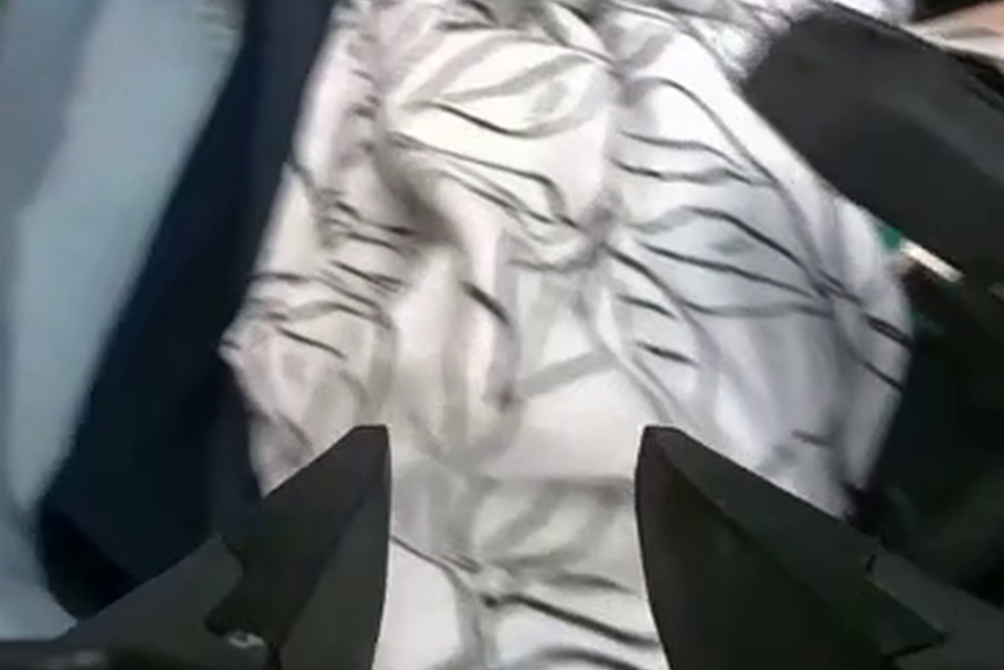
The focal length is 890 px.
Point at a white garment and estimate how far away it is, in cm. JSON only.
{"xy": [570, 266], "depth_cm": 17.7}
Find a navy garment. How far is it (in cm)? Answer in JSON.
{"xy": [151, 482], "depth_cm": 17.0}
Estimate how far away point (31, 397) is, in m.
0.181
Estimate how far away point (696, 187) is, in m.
0.190
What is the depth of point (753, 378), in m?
0.172
